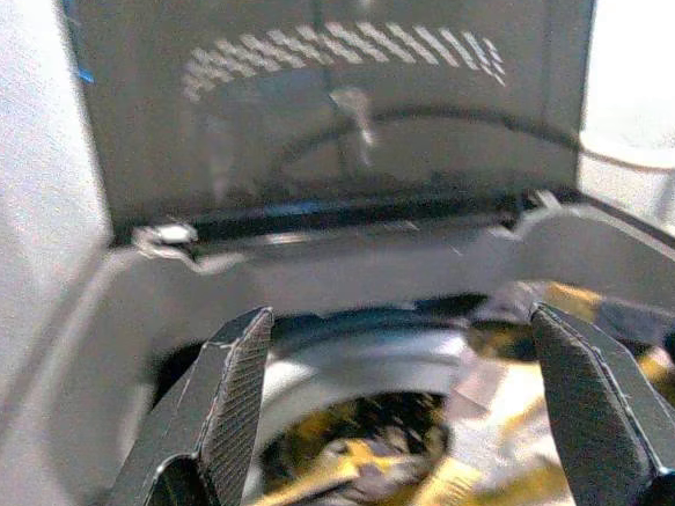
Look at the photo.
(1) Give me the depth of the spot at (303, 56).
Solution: ~40.0 centimetres
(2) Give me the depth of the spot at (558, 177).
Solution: ~48.5 centimetres
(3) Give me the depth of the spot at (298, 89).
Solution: ~41.1 centimetres
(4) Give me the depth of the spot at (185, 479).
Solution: ~6.9 centimetres
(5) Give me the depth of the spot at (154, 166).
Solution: ~41.7 centimetres
